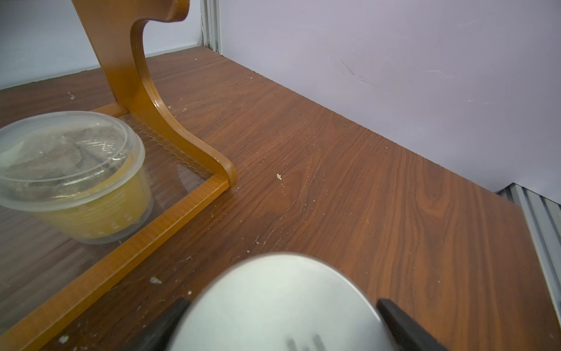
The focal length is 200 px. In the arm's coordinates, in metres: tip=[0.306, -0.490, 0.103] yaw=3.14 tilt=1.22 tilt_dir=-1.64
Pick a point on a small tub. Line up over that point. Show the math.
Small tub: pixel (73, 176)
Going straight down, the gripper lands at: (262, 332)
Gap right in the picture ≈ -0.125 m
Gap up in the picture ≈ 0.058 m
Picture right, in the arm's axes = (cos(yaw), sin(yaw)) = (cos(3.14), sin(3.14)) = (-1.000, 0.002)
Picture up, in the arm's axes = (-sin(yaw), cos(yaw)) = (-0.002, -1.000)
Move = gap right · picture right + gap up · picture up = -0.125 · (-1.000, 0.002) + 0.058 · (-0.002, -1.000) = (0.125, -0.058) m
Target = tip + move = (0.306, -0.490) + (0.125, -0.058) = (0.431, -0.548) m
Distance to move = √(0.125² + (-0.058)²) = 0.138 m
Already lined up (within 0.02 m)? 0.138 ≥ 0.02, so no
